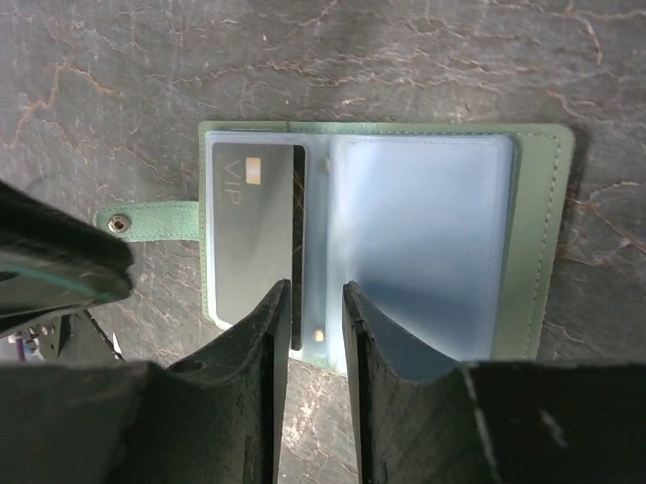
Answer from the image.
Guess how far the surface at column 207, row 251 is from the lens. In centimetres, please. 19.6 centimetres
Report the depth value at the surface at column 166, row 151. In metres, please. 0.221 metres
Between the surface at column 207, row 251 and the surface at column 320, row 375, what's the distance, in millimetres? 81 millimetres
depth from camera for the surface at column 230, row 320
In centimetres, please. 19.3 centimetres
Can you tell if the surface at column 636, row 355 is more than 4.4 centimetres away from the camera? yes
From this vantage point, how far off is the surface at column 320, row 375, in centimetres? 18.0 centimetres
